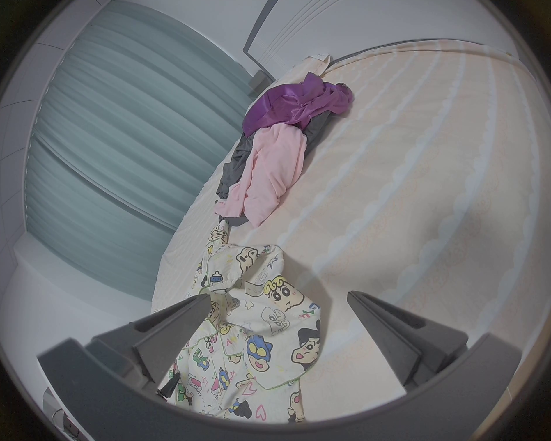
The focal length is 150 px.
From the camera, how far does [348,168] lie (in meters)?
0.205

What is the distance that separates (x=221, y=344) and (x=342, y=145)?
405 millimetres

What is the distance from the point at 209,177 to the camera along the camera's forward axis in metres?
1.415

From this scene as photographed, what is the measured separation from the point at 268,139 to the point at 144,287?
8.782ft

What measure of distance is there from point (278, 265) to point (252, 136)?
28.8 centimetres

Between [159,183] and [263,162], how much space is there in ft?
4.960

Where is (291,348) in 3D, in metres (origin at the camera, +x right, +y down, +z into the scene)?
(0.017, 0.128, 0.122)

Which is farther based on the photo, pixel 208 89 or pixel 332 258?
pixel 208 89

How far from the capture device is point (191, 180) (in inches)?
53.39

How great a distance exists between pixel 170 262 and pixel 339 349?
41.25 inches

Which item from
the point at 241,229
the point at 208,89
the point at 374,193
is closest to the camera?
the point at 374,193

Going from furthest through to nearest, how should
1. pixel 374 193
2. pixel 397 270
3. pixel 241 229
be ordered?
pixel 241 229
pixel 374 193
pixel 397 270

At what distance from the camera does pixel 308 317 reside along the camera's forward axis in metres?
0.131

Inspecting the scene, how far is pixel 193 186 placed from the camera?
1.395 m

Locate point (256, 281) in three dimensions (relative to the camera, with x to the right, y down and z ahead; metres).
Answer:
(-0.029, 0.094, 0.223)

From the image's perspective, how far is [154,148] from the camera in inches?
42.17

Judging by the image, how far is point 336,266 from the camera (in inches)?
6.14

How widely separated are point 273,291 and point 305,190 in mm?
171

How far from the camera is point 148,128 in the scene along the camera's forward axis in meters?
0.964

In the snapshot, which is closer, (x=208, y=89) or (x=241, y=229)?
(x=241, y=229)

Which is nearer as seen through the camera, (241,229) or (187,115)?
(241,229)

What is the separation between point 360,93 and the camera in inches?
10.72

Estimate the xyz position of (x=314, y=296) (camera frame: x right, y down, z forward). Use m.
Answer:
(0.044, 0.085, 0.156)
